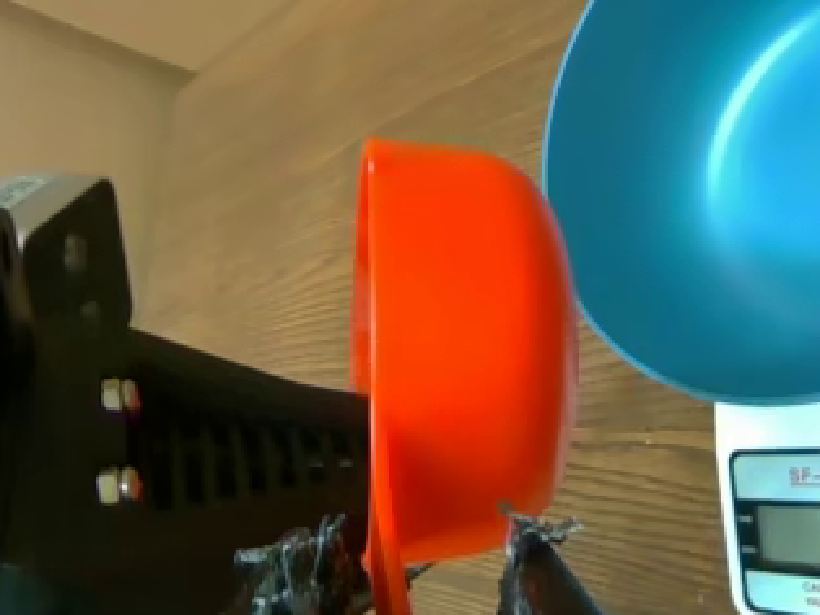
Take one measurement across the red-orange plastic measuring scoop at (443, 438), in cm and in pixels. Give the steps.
True span ≈ 2.6 cm
Edges: (369, 438), (566, 438)
Span in pixels = 566 - 369 = 197 px
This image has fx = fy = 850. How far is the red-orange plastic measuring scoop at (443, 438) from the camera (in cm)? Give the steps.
Depth = focal length · true span / span in pixels = 850 · 2.6 / 197 = 11.2 cm
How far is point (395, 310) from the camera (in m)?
0.105
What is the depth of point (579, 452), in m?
0.384
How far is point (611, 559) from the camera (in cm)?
35.9
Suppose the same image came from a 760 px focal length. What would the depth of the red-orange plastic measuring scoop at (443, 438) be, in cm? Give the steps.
Depth = focal length · true span / span in pixels = 760 · 2.6 / 197 = 10.0 cm
